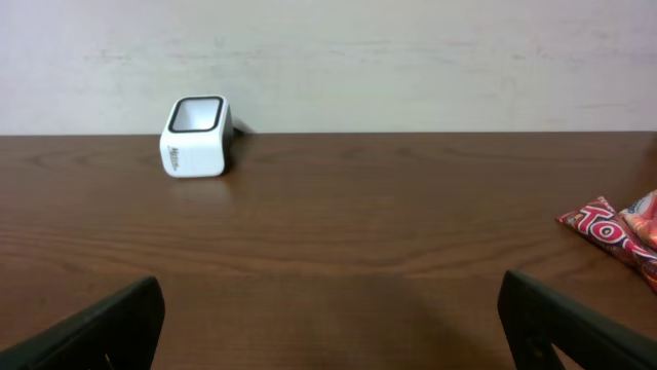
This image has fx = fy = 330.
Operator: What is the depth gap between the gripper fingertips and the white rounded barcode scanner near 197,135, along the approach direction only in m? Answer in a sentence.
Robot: Counting only the direction the gripper points, the white rounded barcode scanner near 197,135 is ahead of the jaw tips by 0.361 metres.
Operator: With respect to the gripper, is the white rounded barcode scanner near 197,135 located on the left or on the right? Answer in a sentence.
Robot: To line up with the white rounded barcode scanner near 197,135, the gripper must shift left.
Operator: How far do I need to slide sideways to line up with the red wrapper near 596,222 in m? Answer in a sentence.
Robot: The lateral move that lines the hand up with the red wrapper near 596,222 is 0.283 metres right.
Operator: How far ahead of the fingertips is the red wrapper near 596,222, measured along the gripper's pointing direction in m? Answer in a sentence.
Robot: Only counting the approach direction, the red wrapper near 596,222 is forward of the fingertip plane by 0.228 metres.
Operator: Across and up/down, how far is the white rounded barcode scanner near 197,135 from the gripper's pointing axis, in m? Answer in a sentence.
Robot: To center the white rounded barcode scanner near 197,135 on the tool axis, the gripper moves 0.175 metres left and 0.055 metres down.
